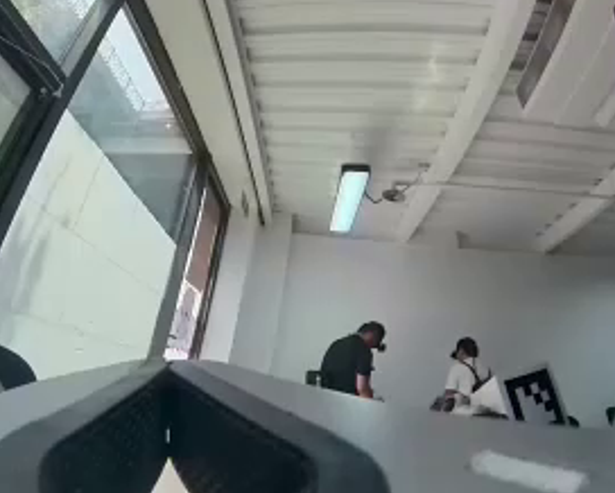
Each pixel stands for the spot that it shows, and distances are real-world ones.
Straight-line distance, the spot at pixel (x=283, y=277) to the spot at pixel (x=328, y=290): 0.56 metres.
Of the spot at pixel (x=28, y=197) and the spot at pixel (x=338, y=295), the one with the larger depth is the spot at pixel (x=338, y=295).
Of the spot at pixel (x=211, y=30) and the spot at pixel (x=328, y=290), the one sitting further away is the spot at pixel (x=328, y=290).
Along the camera's viewing axis, the spot at pixel (x=283, y=277) is 3.95 metres out.
When the spot at pixel (x=23, y=313) and the spot at pixel (x=243, y=274) are compared by distance to the camera, the closer is the spot at pixel (x=23, y=313).
The Euclidean distance from the spot at pixel (x=23, y=313) to the spot at pixel (x=211, y=30) measures 1.75 metres.
The 3D distance between the spot at pixel (x=338, y=295) and the spot at pixel (x=243, y=274) comes to 1.17 metres.
